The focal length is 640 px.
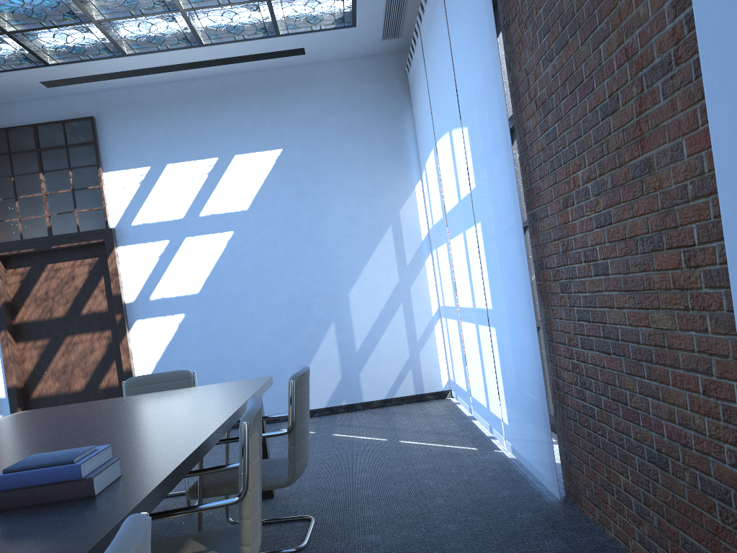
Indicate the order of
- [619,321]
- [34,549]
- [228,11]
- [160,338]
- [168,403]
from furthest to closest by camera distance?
[160,338] → [228,11] → [168,403] → [619,321] → [34,549]

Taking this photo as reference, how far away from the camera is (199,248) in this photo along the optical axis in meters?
7.24

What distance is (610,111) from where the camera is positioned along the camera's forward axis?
7.74ft

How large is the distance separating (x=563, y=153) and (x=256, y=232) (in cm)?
487

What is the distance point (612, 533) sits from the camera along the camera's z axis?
295 centimetres

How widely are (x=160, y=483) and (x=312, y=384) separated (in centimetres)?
542

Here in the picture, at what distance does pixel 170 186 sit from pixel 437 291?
3258 millimetres

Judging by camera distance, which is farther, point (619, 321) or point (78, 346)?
point (78, 346)

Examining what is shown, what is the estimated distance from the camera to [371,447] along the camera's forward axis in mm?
5430

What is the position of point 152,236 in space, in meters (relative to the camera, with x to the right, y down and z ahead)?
(-2.44, -0.74, 7.23)

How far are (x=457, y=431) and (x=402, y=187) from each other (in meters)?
3.01

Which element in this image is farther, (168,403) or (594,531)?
(168,403)

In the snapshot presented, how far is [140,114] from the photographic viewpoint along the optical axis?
7.22 m

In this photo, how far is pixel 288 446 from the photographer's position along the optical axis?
10.9ft

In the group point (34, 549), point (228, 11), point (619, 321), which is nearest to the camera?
point (34, 549)

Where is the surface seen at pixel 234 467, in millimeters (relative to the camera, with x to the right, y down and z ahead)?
(-571, 704, 2712)

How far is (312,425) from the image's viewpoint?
267 inches

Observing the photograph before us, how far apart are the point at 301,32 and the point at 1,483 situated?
565cm

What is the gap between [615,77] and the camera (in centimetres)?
228

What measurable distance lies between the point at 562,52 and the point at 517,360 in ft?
6.22

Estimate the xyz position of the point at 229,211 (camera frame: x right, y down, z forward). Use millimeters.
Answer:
(-1582, -1029, 7246)

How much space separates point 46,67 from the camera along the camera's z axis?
21.0ft

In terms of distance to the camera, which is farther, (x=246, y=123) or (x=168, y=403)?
(x=246, y=123)
